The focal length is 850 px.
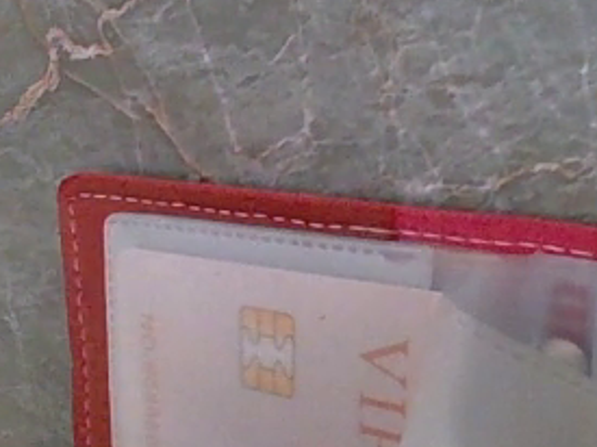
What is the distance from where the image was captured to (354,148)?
108 mm

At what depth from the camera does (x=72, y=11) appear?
13.4cm

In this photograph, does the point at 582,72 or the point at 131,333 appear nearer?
the point at 582,72

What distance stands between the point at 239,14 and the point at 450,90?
0.107ft

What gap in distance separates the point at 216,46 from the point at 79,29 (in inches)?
1.08

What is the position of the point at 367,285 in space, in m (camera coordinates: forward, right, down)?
(0.101, 0.008, 0.008)

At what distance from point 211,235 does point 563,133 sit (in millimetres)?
50

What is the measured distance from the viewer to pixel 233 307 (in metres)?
0.12

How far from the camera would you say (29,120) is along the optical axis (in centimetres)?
14.4

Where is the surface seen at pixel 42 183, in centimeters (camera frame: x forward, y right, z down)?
(14.5, -4.3, -0.7)

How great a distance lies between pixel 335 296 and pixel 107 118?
5.1 centimetres

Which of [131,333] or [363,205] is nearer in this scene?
[363,205]

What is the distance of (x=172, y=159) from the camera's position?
127mm

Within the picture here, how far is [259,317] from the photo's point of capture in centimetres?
11.2

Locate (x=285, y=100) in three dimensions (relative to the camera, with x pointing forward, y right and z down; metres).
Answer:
(0.113, -0.002, -0.016)

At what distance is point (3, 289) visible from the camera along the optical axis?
0.16m

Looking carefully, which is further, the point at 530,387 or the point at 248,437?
the point at 248,437

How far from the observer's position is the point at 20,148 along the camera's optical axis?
0.481ft

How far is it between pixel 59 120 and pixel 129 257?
0.090 feet

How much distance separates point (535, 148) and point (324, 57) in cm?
3.0

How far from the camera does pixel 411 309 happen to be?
0.10 meters
